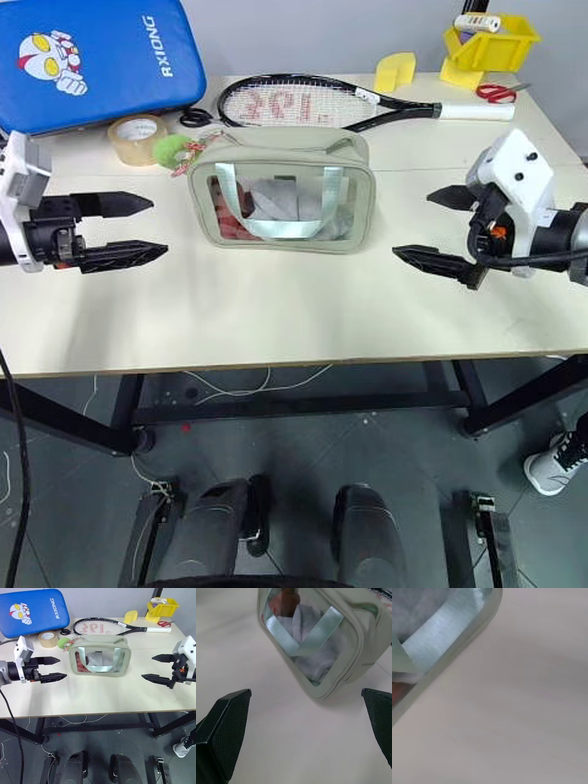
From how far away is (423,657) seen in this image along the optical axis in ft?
0.843

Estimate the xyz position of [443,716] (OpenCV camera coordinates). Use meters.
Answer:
(-0.035, 0.024, 0.292)

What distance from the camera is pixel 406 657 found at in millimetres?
232

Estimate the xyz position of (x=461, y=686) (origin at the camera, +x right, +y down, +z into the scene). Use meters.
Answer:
(-0.023, 0.001, 0.315)

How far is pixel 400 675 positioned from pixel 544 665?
13.3 centimetres

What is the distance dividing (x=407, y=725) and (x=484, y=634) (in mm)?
123

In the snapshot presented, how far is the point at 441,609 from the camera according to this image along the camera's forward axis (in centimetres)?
27.6

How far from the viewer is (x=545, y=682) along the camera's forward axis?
1.067 ft

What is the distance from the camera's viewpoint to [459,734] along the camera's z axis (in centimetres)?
28.2

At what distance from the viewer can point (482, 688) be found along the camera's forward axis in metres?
0.315

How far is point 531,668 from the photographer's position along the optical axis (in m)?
0.336

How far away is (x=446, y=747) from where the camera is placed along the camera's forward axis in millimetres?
274

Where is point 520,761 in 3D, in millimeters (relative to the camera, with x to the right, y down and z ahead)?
(21, 52, 270)

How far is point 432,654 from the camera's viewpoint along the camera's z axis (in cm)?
26.3
